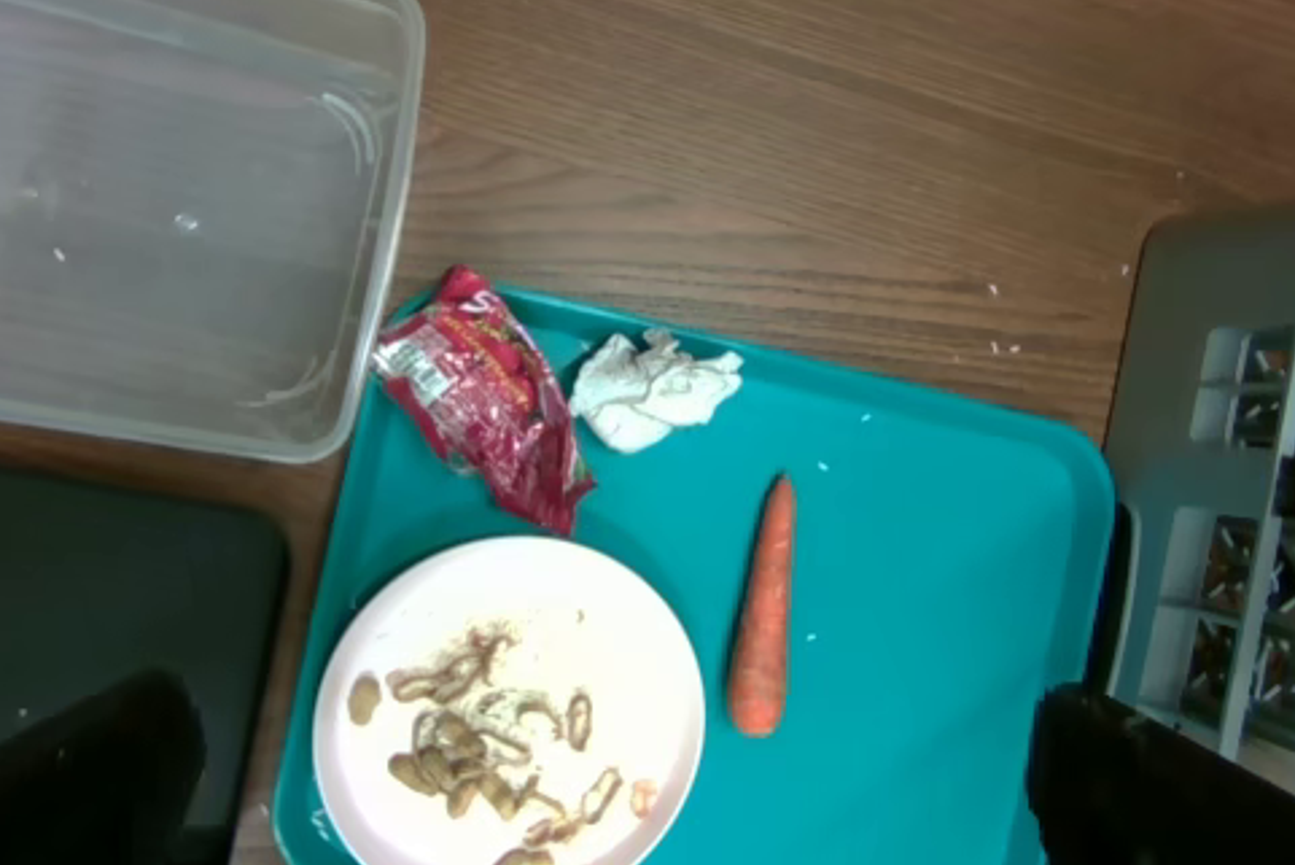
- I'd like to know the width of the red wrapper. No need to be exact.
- About 7 centimeters, judging by the image.
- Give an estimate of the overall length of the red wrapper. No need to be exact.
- Roughly 12 centimeters.
